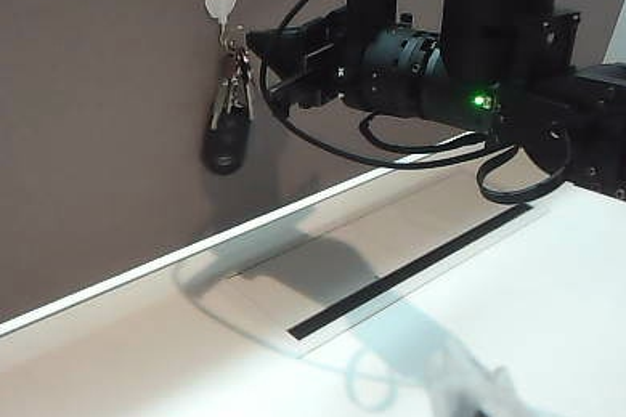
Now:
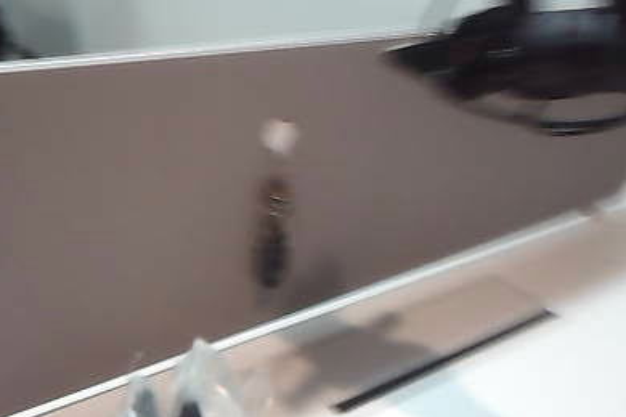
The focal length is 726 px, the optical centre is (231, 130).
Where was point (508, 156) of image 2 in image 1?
hidden
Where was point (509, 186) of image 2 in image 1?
hidden
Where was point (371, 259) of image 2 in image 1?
[331, 153]
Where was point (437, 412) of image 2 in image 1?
[416, 324]
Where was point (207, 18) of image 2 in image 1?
out of view
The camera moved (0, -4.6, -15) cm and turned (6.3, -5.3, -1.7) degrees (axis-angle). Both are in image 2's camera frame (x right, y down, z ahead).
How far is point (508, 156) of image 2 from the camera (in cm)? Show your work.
In image 1: hidden, so can't triangulate
Depth ≈ 96.0 cm
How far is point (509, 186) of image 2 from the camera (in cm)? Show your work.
In image 1: hidden, so can't triangulate
Depth ≈ 99.0 cm
